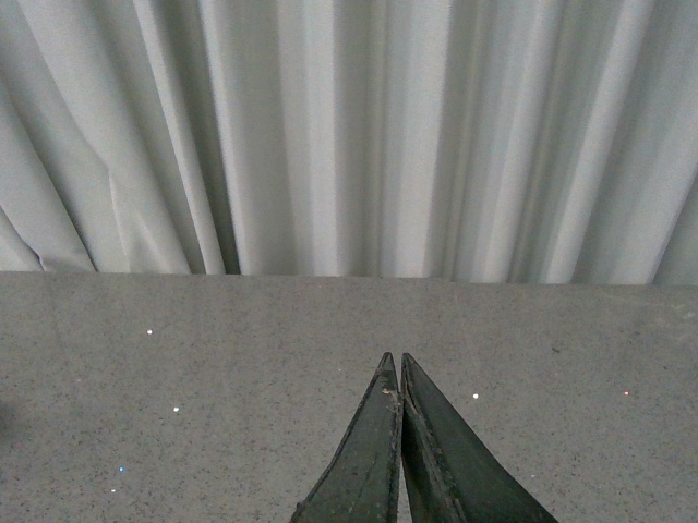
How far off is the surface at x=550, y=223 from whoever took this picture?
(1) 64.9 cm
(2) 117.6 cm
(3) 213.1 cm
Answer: 1
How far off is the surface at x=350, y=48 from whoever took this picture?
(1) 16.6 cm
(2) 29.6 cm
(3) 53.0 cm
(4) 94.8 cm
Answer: 3
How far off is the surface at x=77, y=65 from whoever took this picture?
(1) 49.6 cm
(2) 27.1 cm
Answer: 1
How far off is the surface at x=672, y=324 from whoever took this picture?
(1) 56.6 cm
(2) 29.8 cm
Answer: 1
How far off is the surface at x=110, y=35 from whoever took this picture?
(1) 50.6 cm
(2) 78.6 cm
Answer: 1
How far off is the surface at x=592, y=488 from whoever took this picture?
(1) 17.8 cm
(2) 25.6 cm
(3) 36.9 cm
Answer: 3
